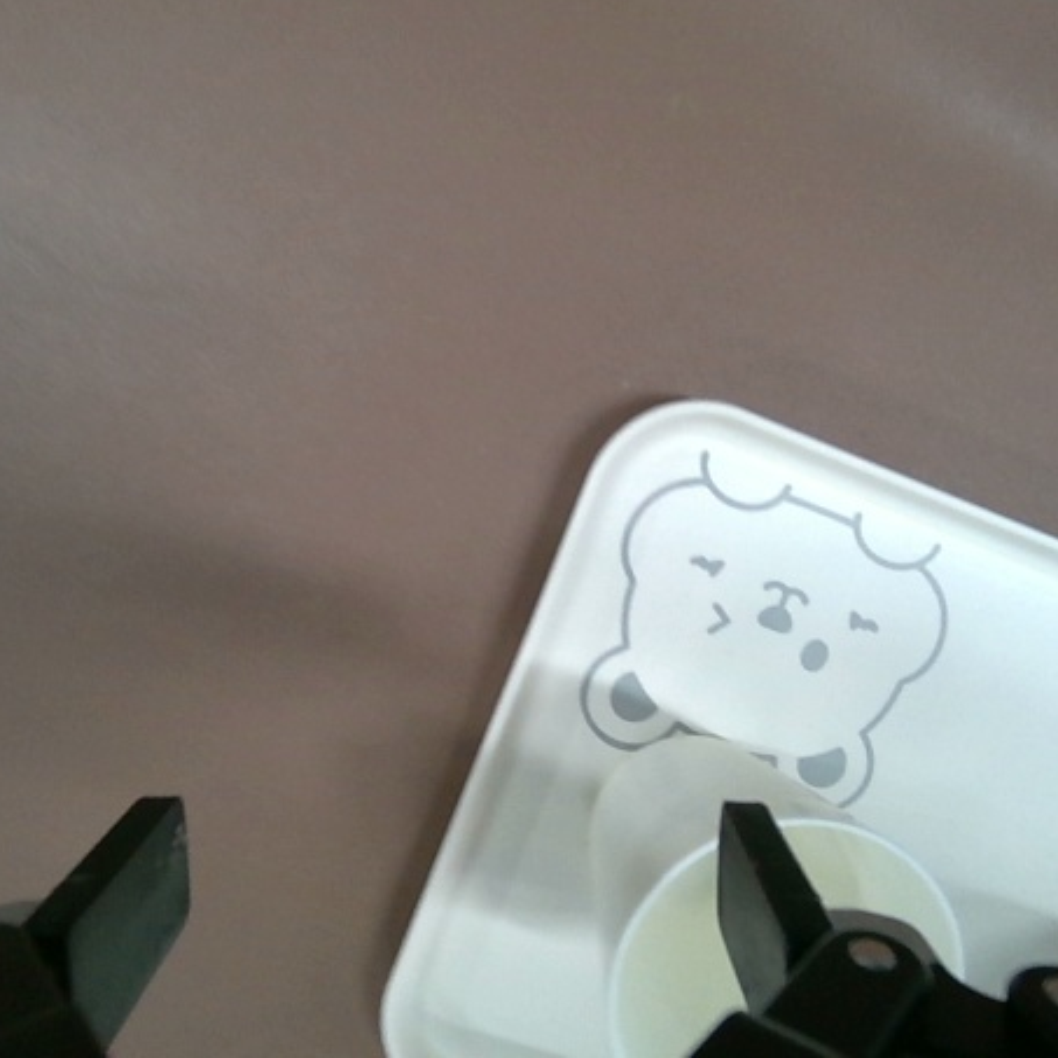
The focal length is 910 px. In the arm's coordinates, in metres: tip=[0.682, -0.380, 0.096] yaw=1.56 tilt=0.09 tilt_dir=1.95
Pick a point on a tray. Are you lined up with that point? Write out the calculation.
Tray: pixel (1012, 701)
Going straight down, the gripper lands at: (446, 702)
Offset right in the image ≈ 0.172 m
Offset up in the image ≈ -0.007 m
Image right, in the arm's axes = (cos(yaw), sin(yaw)) = (cos(1.56), sin(1.56)) = (0.011, 1.000)
Image up, in the arm's axes = (-sin(yaw), cos(yaw)) = (-1.000, 0.011)
Move = offset right · image right + offset up · image up = 0.172 · (0.011, 1.000) + (-0.007) · (-1.000, 0.011) = (0.009, 0.172) m
Goal = tip + move = (0.682, -0.380) + (0.009, 0.172) = (0.691, -0.208) m
Distance to move = √(0.009² + 0.172²) = 0.172 m
Lined up (within 0.02 m)? 0.172 ≥ 0.02, so no
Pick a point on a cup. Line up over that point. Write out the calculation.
Cup: pixel (655, 823)
Going straight down, the gripper lands at: (446, 702)
Offset right in the image ≈ 0.049 m
Offset up in the image ≈ -0.018 m
Image right, in the arm's axes = (cos(yaw), sin(yaw)) = (cos(1.56), sin(1.56)) = (0.011, 1.000)
Image up, in the arm's axes = (-sin(yaw), cos(yaw)) = (-1.000, 0.011)
Move = offset right · image right + offset up · image up = 0.049 · (0.011, 1.000) + (-0.018) · (-1.000, 0.011) = (0.019, 0.049) m
Goal = tip + move = (0.682, -0.380) + (0.019, 0.049) = (0.701, -0.331) m
Distance to move = √(0.019² + 0.049²) = 0.053 m
Lined up already (within 0.02 m)? 0.053 ≥ 0.02, so no
